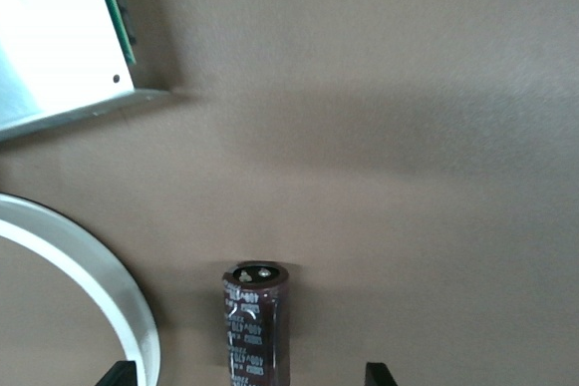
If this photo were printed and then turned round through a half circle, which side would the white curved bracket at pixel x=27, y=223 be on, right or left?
right
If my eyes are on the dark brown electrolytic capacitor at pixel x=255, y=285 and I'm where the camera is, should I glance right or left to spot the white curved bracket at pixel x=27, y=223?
left
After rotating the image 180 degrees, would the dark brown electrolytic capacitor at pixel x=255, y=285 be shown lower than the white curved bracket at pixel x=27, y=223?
no
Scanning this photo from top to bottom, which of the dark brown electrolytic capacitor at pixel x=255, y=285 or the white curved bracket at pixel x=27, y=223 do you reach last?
the dark brown electrolytic capacitor
